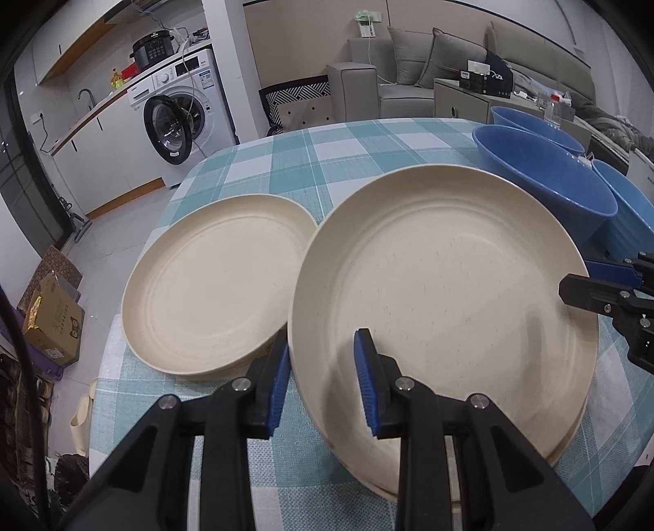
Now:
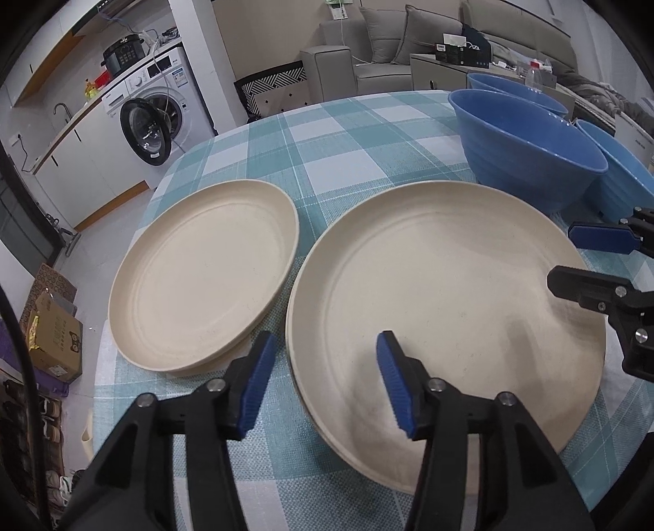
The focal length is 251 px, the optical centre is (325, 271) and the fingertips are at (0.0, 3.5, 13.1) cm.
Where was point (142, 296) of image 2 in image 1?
[156, 296]
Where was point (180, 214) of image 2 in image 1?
[201, 220]
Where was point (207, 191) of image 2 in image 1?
[230, 201]
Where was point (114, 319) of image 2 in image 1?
[127, 315]
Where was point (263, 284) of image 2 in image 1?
[281, 299]
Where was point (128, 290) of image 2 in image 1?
[142, 288]
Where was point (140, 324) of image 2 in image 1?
[152, 324]
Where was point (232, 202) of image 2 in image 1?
[254, 215]
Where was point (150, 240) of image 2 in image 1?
[168, 242]
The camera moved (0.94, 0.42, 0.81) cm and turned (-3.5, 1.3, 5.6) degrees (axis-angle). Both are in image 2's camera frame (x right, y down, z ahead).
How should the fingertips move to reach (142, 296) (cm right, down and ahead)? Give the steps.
In image 1: (156, 296)
Lens distortion: too large to triangulate
Depth ≈ 19.4 cm
Right of the camera ≈ -17.7 cm
Down from the camera ≈ 2.4 cm
Offset = (right, down, depth) − fingertips = (-17.7, 2.4, 19.4) − (0.0, 3.5, 13.1) = (-17.7, -1.1, 6.3) cm
Would closing now pinch that exact spot? no
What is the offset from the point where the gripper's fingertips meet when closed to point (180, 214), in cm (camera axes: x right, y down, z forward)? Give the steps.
In image 1: (201, 220)
Lens distortion: too large to triangulate
Depth ≈ 24.0 cm
Right of the camera ≈ -16.1 cm
Down from the camera ≈ -6.3 cm
Offset = (right, down, depth) − fingertips = (-16.1, -6.3, 24.0) − (0.0, 3.5, 13.1) = (-16.1, -9.8, 10.9) cm
Would closing now pinch that exact spot? no
